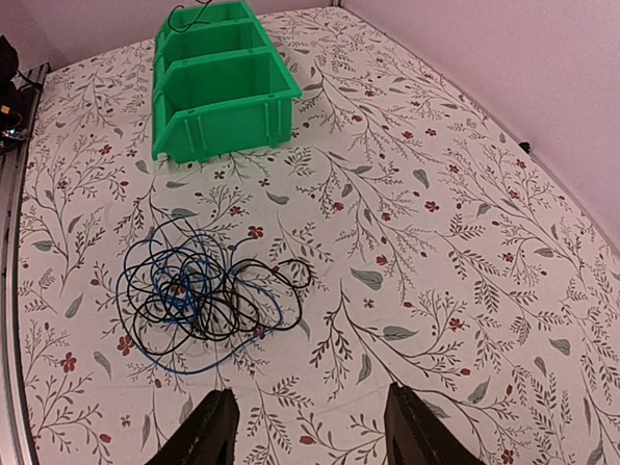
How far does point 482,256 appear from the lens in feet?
1.166

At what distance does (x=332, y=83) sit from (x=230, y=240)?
32.3 cm

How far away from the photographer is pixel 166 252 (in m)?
0.336

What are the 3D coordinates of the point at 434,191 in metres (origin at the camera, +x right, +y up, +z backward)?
(0.149, 0.048, -0.405)

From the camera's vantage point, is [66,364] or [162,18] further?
[162,18]

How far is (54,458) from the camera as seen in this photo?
20.7 cm

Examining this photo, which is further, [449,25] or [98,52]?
[98,52]

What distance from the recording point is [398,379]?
27.9cm

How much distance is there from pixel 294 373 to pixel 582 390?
297mm

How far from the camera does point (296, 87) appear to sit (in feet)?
1.244

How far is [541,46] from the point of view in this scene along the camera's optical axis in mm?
399

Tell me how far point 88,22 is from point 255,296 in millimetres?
713

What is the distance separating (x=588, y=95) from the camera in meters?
0.363

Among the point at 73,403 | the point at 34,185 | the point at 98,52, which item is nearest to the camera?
the point at 73,403

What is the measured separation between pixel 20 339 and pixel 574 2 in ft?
2.544

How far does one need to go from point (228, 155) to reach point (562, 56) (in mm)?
490

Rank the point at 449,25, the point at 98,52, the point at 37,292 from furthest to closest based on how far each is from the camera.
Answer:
the point at 98,52, the point at 449,25, the point at 37,292

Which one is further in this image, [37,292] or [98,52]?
[98,52]

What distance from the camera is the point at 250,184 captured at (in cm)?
39.3

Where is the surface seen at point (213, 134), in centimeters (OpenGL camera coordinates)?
(-10.9, 11.0, -38.1)

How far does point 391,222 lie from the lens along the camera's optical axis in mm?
374

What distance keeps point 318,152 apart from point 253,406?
0.298m

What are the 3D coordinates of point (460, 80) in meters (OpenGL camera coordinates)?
(0.279, 0.279, -0.575)
